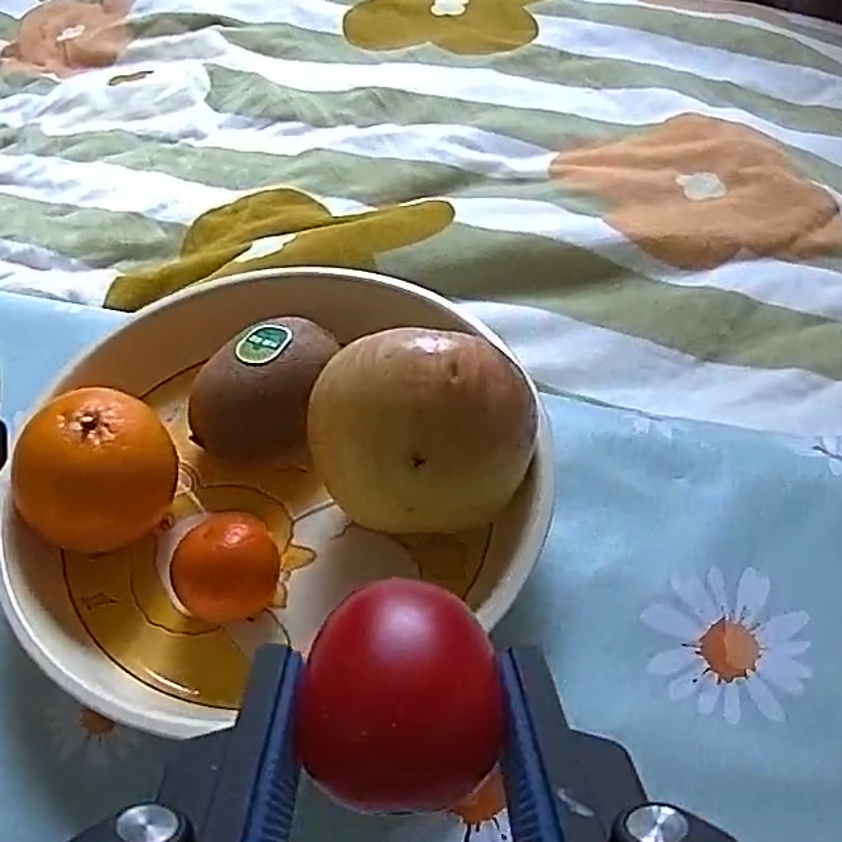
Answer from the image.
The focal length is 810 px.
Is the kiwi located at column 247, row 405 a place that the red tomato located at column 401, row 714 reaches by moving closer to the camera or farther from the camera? farther
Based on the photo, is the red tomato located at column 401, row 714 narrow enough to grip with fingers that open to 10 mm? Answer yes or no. No
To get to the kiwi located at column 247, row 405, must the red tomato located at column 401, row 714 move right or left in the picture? left
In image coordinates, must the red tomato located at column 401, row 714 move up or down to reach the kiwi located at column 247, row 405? up
